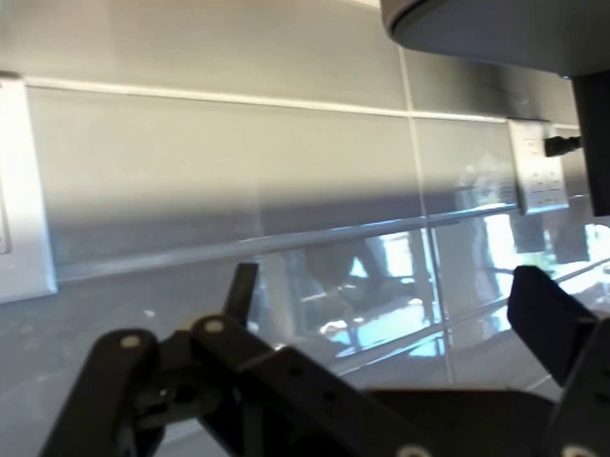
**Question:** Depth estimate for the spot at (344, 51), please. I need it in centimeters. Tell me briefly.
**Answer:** Maybe 39.6 cm.

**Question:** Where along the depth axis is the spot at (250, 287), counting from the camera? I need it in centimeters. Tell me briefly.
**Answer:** Estimated at 13.7 cm.

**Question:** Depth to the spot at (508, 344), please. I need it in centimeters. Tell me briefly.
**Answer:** 52.9 cm from the camera.

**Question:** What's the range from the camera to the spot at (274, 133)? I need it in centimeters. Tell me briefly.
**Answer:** 34.6 cm, roughly.

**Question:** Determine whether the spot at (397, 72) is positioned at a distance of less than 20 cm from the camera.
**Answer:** no

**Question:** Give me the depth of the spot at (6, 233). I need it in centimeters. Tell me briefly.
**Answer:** It's about 23.6 cm away.

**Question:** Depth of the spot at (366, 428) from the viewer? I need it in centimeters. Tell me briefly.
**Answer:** Roughly 7.4 cm.

